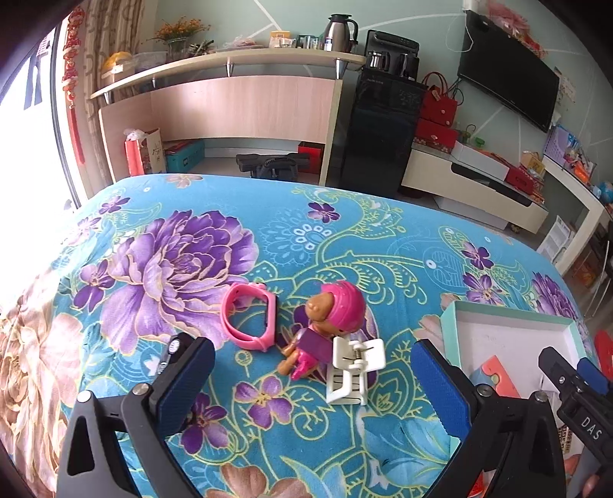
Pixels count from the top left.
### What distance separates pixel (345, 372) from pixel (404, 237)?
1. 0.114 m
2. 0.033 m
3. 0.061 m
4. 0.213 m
4

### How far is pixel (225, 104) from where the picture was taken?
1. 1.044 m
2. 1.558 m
1

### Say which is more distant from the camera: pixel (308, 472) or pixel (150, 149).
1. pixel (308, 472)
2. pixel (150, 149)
2

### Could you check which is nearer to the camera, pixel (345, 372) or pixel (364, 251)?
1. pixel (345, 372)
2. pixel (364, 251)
1

